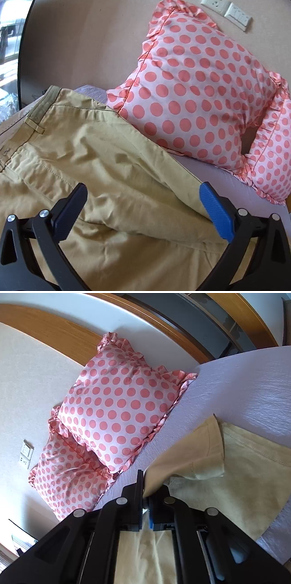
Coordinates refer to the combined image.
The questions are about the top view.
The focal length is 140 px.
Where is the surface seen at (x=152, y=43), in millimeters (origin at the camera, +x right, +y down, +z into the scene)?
(21, -287, 307)

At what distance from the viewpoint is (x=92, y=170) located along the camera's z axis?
194 mm

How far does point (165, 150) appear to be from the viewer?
308mm

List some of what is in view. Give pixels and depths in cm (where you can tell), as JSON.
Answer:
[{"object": "window", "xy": [11, 42]}, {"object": "pale lilac bed sheet", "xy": [223, 178], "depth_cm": 32.5}]

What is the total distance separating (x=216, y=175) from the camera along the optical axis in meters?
0.32

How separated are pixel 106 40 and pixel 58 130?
1.182 ft

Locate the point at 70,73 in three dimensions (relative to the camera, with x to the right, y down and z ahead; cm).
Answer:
(-30.8, -29.6, 44.6)

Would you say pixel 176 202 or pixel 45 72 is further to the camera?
pixel 45 72

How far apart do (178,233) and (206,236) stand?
0.182 feet

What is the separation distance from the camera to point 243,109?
31.3 centimetres

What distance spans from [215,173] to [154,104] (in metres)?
0.24

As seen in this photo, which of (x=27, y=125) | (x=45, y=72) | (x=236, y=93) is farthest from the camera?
(x=45, y=72)

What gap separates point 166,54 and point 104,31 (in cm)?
26.8

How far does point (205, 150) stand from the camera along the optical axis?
30.8 cm

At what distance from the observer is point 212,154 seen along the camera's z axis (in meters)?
0.31

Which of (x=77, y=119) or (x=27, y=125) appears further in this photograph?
(x=77, y=119)

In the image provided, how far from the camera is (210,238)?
0.16 metres

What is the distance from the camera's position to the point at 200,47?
0.26 meters
